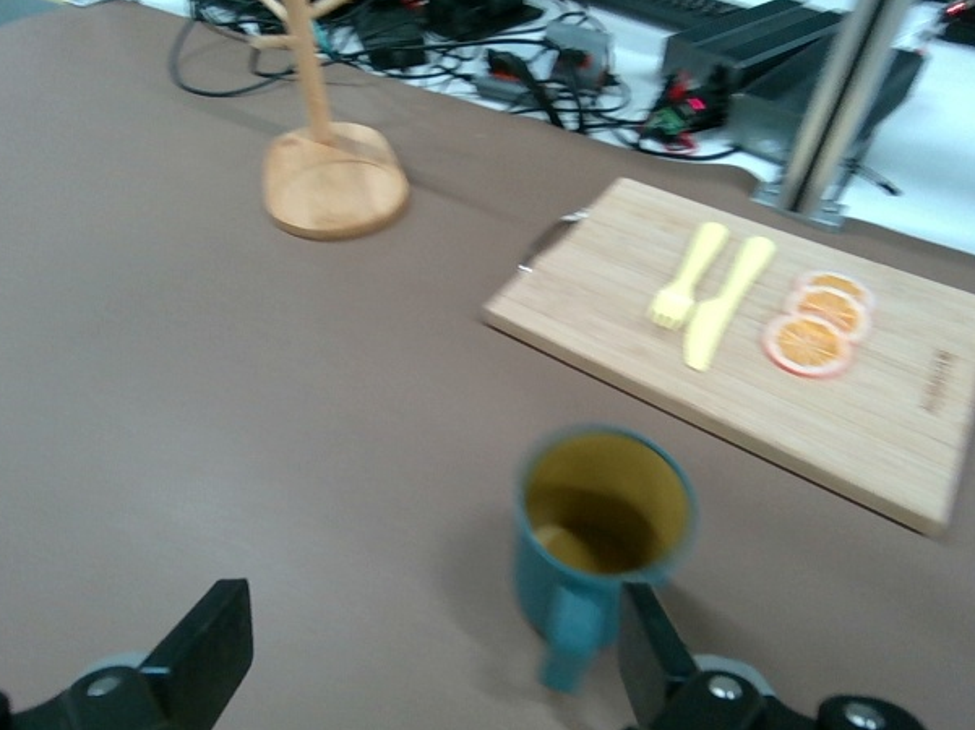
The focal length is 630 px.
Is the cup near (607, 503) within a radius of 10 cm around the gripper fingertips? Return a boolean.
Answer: false
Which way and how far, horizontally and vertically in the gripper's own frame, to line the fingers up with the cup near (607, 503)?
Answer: 8.5 cm to the right; 2.4 cm down
